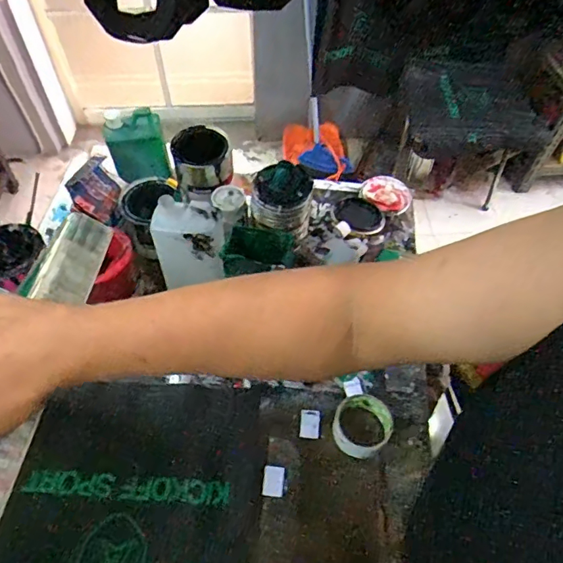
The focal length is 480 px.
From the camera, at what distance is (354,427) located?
2.454 ft

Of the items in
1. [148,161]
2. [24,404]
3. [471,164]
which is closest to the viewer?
[24,404]

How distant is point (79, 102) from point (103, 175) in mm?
1823

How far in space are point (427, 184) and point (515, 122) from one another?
0.489m

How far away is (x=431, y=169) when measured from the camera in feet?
7.080

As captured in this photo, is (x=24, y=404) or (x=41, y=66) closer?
(x=24, y=404)

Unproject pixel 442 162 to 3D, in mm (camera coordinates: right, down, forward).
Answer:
(707, -522, 2129)

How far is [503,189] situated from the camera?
2169 mm

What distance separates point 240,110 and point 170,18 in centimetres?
165.4

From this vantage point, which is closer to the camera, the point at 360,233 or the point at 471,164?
the point at 360,233

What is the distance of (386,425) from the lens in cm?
74.3

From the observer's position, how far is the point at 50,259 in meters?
0.377

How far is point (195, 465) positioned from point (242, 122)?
70.42 inches

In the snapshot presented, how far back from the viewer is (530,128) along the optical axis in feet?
6.433

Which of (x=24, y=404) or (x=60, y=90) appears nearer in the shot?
(x=24, y=404)

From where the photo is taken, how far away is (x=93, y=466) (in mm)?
693

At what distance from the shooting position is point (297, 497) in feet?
2.295

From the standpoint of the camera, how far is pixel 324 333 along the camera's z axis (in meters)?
0.368

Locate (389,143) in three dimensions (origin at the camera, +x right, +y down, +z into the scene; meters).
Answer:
(0.486, -0.619, 2.175)

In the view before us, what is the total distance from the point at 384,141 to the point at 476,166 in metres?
0.415

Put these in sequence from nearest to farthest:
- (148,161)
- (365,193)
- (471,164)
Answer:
(148,161)
(365,193)
(471,164)

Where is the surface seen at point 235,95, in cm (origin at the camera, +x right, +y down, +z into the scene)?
(-22.5, -91.5, 238.6)

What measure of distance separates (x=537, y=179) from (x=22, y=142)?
90.22 inches
